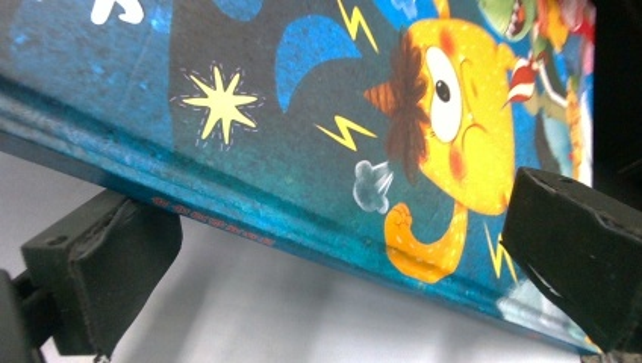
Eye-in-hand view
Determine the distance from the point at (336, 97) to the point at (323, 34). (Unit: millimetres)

roughly 20 mm

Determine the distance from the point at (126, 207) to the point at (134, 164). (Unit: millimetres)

roughly 9 mm

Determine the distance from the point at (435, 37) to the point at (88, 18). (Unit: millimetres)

roughly 108 mm

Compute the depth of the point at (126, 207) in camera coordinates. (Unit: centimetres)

roughly 6.8 cm

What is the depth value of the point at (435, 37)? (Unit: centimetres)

roughly 12.2 cm

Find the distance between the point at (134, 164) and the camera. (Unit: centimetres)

roughly 6.8 cm

